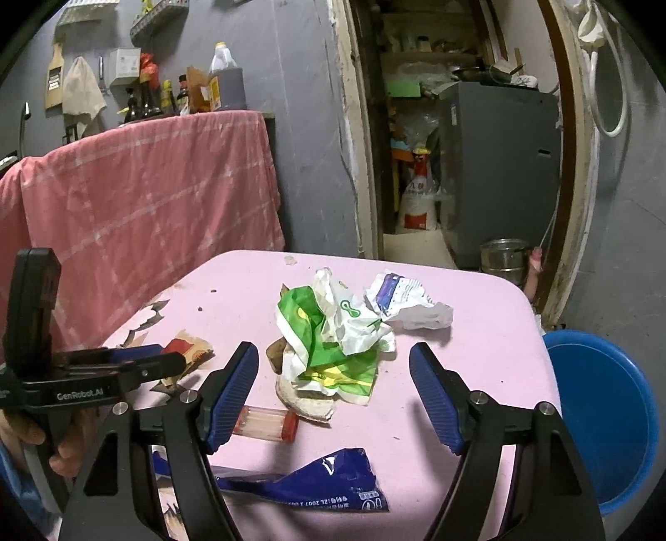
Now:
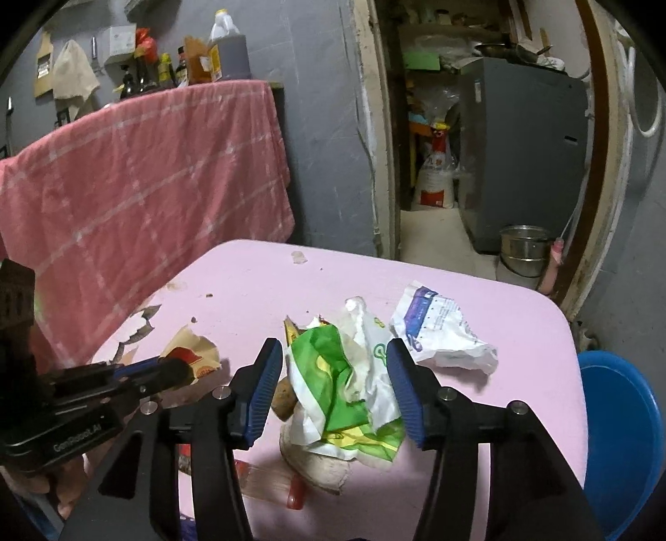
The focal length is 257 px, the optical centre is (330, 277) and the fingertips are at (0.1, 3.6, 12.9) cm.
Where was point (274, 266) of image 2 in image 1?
[268, 268]
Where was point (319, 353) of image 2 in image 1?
[299, 306]
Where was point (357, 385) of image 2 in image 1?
[331, 332]
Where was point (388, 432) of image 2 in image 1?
[361, 370]
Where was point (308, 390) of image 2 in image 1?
[293, 333]
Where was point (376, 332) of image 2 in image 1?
[341, 291]
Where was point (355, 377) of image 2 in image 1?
[329, 326]
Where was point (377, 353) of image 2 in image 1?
[343, 306]
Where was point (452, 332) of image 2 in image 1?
[416, 302]
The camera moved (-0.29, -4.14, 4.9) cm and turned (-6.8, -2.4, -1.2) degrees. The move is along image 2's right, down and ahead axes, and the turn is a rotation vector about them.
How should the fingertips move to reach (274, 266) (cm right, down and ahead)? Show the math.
Same point in image 1: (268, 268)
Lens distortion: small
With the camera's turn undone = (268, 268) rotated by (6.8, 2.4, 1.2) degrees = (279, 236)
Shift in y = 236 - 266 = -30 px
Pixels from centre = 236 - 277 = -41 px
Depth = (focal length * move down - pixels from centre * move ahead) / shift = (257 * (-4.14) - (-41) * 4.9) / (-30) = (-1063.98 - (-200.9)) / (-30) = -863.08 / (-30) = 28.8 cm
Right of the camera ~ -6.4 cm
Down from the camera ~ -1.2 cm
Offset = (right, down, depth) - fingertips = (-6.4, -1.2, 28.8) - (0.1, 3.6, 12.9) = (-6.5, -4.8, 15.9) cm
If I closed now, would that point be between the fingertips? no
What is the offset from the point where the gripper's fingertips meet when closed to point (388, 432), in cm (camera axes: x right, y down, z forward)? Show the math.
Same point in image 1: (361, 370)
Lens distortion: too large to triangulate
Estimated depth ~ 12.0 cm
Right of the camera ~ 3.2 cm
Down from the camera ~ 8.6 cm
Offset = (right, down, depth) - fingertips = (3.2, 8.6, 12.0) - (0.1, 3.6, 12.9) = (3.1, 5.0, -0.9) cm
If I closed now, would that point be between the fingertips? no
